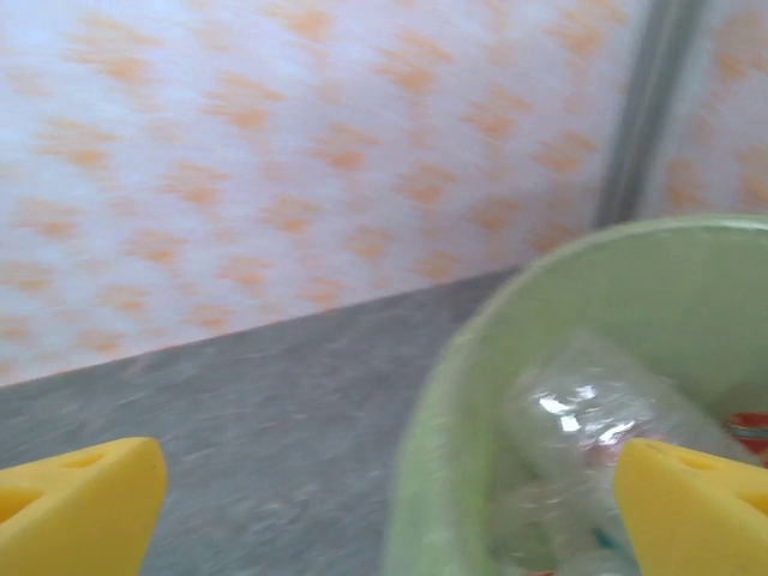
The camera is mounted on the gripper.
left or right for the red label at (750, 426) Right.
Depth estimate for the red label at (750, 426), please. Answer in metres. Roughly 0.303 m.
